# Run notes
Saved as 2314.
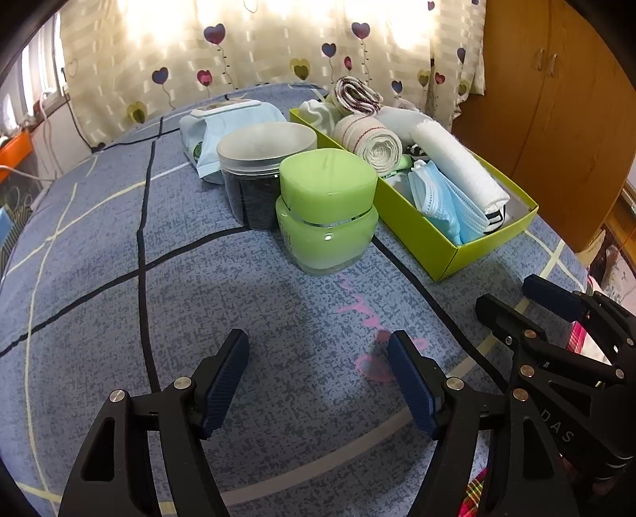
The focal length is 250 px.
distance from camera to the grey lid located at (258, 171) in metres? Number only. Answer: 0.132
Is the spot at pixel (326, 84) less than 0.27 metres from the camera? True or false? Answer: False.
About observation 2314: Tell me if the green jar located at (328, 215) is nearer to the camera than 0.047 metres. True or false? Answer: False.
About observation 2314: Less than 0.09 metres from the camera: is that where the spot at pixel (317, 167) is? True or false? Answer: False.
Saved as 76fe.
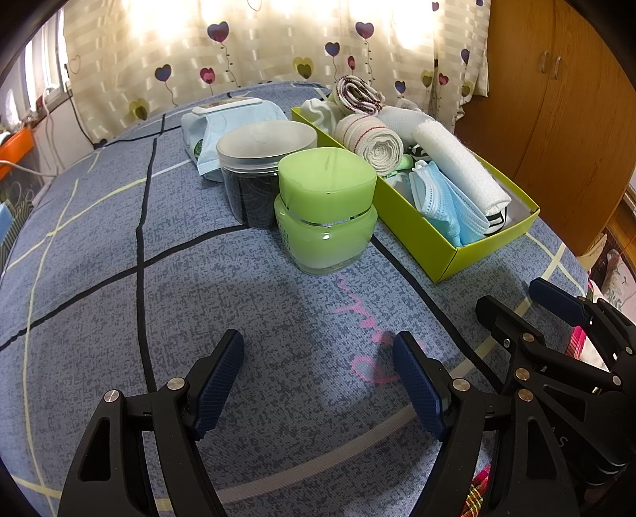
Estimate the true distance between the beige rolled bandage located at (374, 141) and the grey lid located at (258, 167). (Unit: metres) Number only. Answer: 0.096
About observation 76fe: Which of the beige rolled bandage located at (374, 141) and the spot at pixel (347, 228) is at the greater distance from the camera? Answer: beige rolled bandage located at (374, 141)
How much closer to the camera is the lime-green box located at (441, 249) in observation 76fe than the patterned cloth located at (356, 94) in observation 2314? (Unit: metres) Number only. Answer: 0.071
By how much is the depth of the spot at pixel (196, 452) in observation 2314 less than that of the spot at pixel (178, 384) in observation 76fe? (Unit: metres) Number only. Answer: 0.022
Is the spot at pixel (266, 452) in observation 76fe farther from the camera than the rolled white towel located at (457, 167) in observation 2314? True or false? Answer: False.
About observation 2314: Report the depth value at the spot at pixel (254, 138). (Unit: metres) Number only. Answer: 0.147
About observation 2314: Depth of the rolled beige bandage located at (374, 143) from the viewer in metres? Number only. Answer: 0.171
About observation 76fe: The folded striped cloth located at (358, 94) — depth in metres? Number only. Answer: 0.196
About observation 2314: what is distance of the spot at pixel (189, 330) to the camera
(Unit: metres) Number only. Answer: 0.121
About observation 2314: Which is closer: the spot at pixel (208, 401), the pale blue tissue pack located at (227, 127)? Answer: spot at pixel (208, 401)
